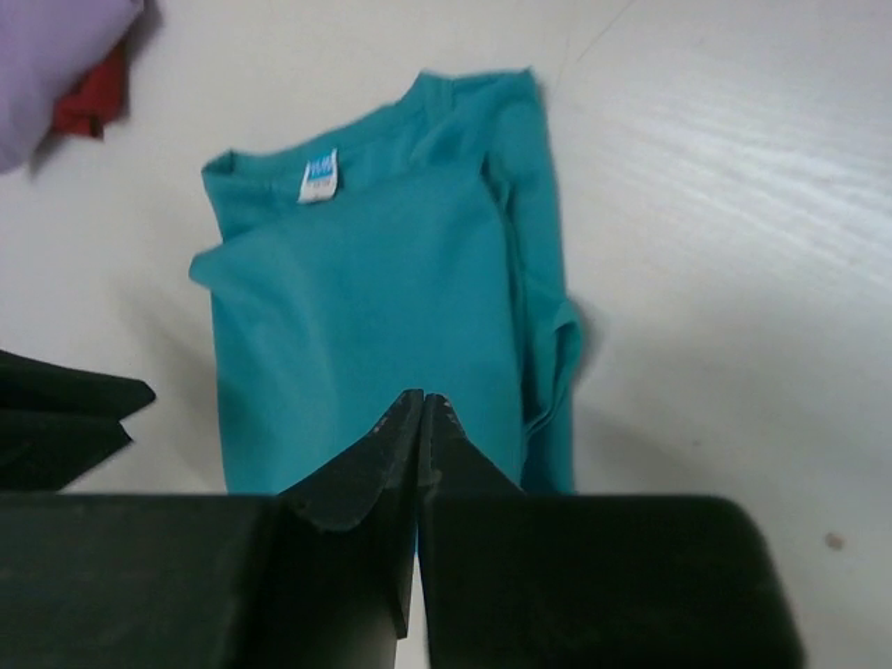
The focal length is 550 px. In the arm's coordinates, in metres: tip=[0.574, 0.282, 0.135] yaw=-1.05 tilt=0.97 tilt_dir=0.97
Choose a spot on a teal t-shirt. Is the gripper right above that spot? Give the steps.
Teal t-shirt: at (390, 307)
Spot straight below the gripper: (562, 371)
Gap right in the picture: about -0.082 m
Gap up in the picture: about 0.028 m
Picture right, in the arm's axes = (cos(yaw), sin(yaw)) = (cos(-1.05), sin(-1.05)) = (0.498, -0.867)
Picture up, in the arm's axes = (-sin(yaw), cos(yaw)) = (0.867, 0.498)
Move = gap right * picture right + gap up * picture up = -0.082 * (0.498, -0.867) + 0.028 * (0.867, 0.498) = (-0.017, 0.085) m
Target = tip + move = (0.574, 0.282) + (-0.017, 0.085) = (0.557, 0.367) m
Length of the move = sqrt((-0.017)^2 + 0.085^2) = 0.087 m
Lined up (within 0.02 m)? 0.087 >= 0.02, so no
